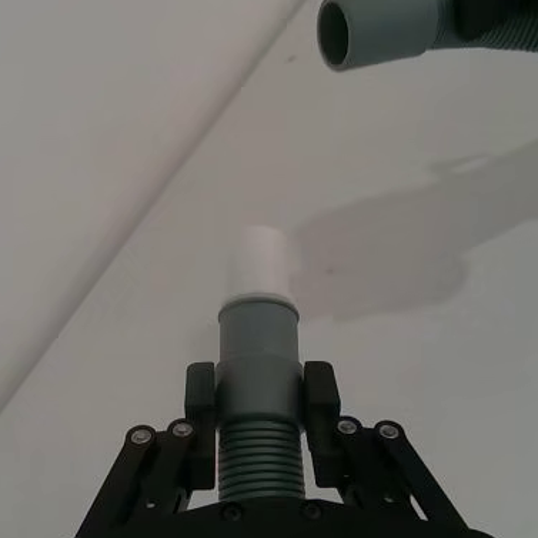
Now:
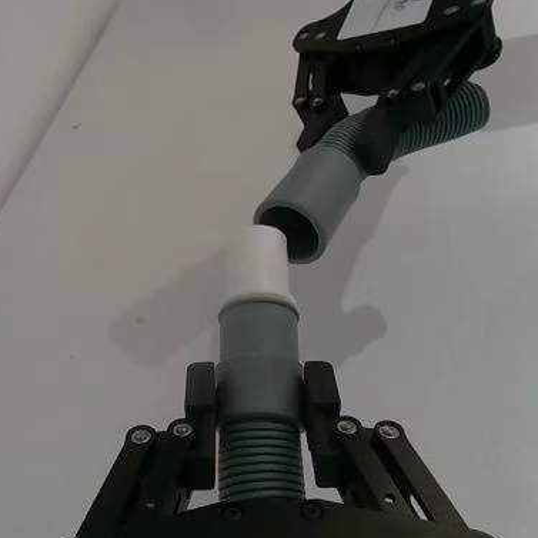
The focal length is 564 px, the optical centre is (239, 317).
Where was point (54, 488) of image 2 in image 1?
hidden
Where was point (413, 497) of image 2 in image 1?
on the gripper
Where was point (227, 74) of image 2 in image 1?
hidden
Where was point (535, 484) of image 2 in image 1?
out of view
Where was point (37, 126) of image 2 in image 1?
[253, 55]
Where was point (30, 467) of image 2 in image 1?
hidden
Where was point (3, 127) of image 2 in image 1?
[222, 53]
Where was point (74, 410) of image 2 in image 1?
hidden
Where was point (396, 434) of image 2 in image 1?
on the gripper
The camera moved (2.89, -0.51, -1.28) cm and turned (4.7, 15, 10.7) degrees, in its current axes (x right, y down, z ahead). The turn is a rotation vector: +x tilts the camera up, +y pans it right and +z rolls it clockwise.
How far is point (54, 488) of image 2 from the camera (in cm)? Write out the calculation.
In image 1: hidden, so can't triangulate
Depth ≈ 29.6 cm
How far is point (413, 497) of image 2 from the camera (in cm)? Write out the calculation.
In image 1: it moves with the camera, so can't triangulate
Depth ≈ 12.6 cm
